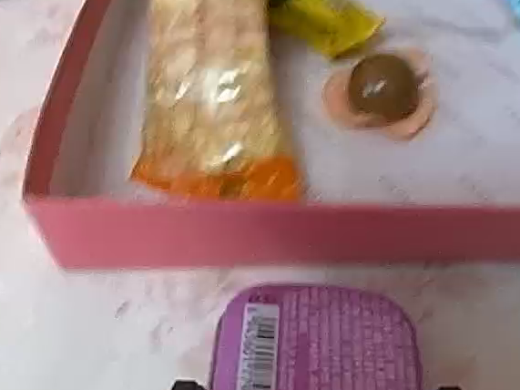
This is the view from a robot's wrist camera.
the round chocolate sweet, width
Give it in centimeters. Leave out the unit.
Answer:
2.4
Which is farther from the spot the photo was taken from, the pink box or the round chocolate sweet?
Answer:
round chocolate sweet
